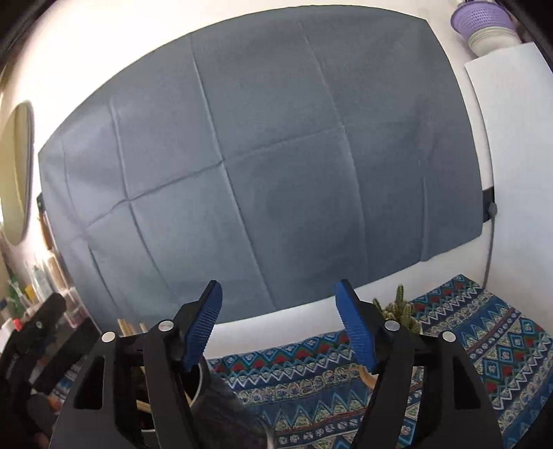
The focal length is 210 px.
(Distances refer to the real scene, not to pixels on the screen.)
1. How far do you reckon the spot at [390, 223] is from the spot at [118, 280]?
0.61 m
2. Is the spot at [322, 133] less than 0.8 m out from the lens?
yes
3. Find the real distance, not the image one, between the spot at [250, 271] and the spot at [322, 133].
0.27 m
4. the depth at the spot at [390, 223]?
0.37 m
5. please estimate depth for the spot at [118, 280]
0.39 m
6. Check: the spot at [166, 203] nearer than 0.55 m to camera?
yes
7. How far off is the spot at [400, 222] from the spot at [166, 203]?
0.44 m
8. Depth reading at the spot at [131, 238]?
0.36 m
